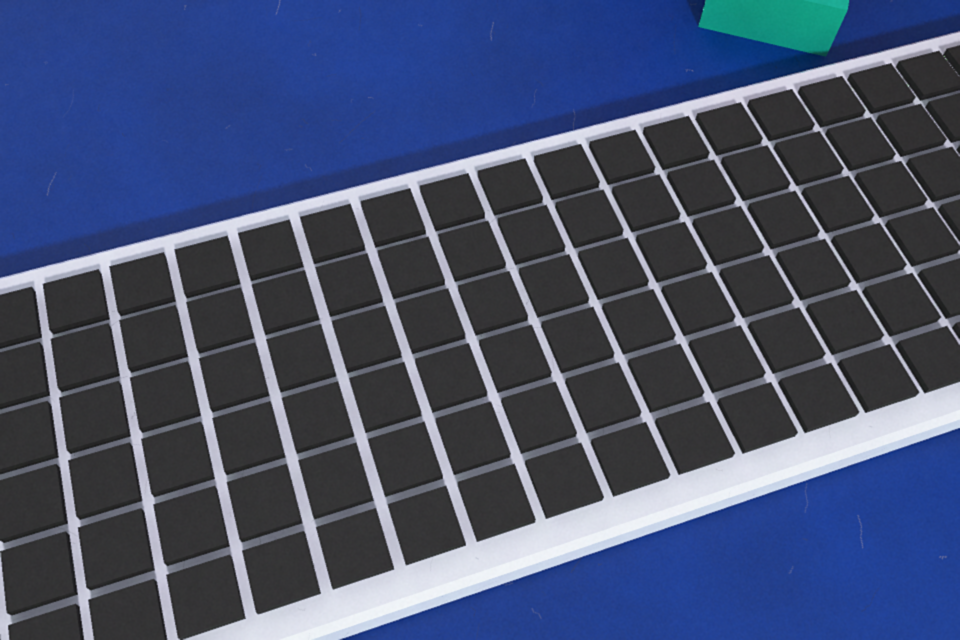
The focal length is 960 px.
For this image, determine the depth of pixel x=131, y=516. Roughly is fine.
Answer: 245 mm
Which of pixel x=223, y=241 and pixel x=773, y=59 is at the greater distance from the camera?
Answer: Pixel x=773, y=59
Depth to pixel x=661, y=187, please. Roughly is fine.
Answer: 299 mm
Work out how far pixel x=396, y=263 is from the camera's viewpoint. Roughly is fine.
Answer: 283 mm
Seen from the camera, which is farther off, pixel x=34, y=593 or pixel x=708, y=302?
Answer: Pixel x=708, y=302
